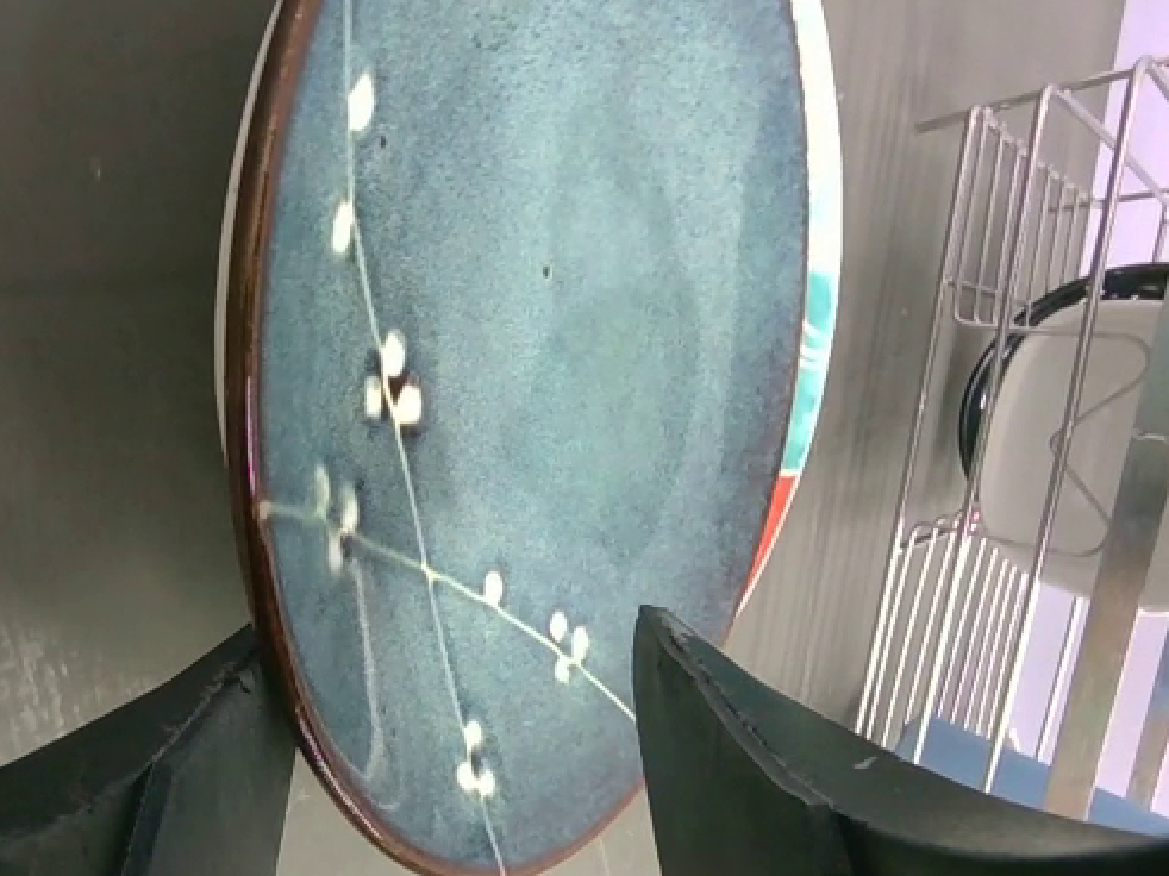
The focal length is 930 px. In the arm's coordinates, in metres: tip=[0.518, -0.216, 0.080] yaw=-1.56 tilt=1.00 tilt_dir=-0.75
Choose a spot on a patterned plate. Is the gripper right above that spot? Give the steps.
Patterned plate: at (534, 258)
Where the gripper would land: (385, 605)
Offset right in the picture ≈ 0.051 m
Offset up in the picture ≈ 0.060 m
Picture right, in the arm's axes = (cos(yaw), sin(yaw)) = (cos(-1.56), sin(-1.56)) = (0.011, -1.000)
Picture up, in the arm's axes = (-sin(yaw), cos(yaw)) = (1.000, 0.011)
Move = offset right × picture right + offset up × picture up = 0.051 × (0.011, -1.000) + 0.060 × (1.000, 0.011) = (0.061, -0.050) m
New position = tip + move = (0.518, -0.216) + (0.061, -0.050) = (0.579, -0.266) m
Length of the move = √(0.061² + (-0.050)²) = 0.079 m
Lined up (within 0.02 m)? 0.079 ≥ 0.02, so no
